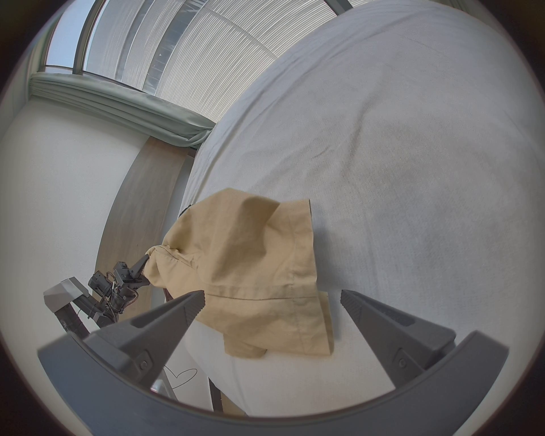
please estimate depth for the spot at pixel column 234, row 134
Give it in millimetres. No need to be exact. Answer in a sentence.
Measured from the camera, the spot at pixel column 234, row 134 is 523 millimeters away.
What's the camera depth reading for the spot at pixel column 235, row 238 in millimetres? No need to be exact. Answer in a sentence.
In camera coordinates, the spot at pixel column 235, row 238 has a depth of 139 millimeters.
Which one is less deep in the scene, the spot at pixel column 187, row 185 or the spot at pixel column 269, row 107? Answer in a sentence.
Looking at the spot at pixel column 187, row 185 and the spot at pixel column 269, row 107, the camera sits closer to the spot at pixel column 269, row 107.
Quick one: depth of the spot at pixel column 201, row 343 in millimetres? No need to be exact. Answer in a sentence.
The estimated depth of the spot at pixel column 201, row 343 from the camera is 301 millimeters.
the depth at the spot at pixel column 295, row 94 in millimetres? No need to be exact. Answer in a sentence.
The spot at pixel column 295, row 94 lies at roughly 292 millimeters from the camera.
Estimate the camera's range to the spot at pixel column 218, row 128. Give it in millimetres. No need to be exact. Answer in a sentence.
From the viewpoint of this photo, the spot at pixel column 218, row 128 is 875 millimeters away.
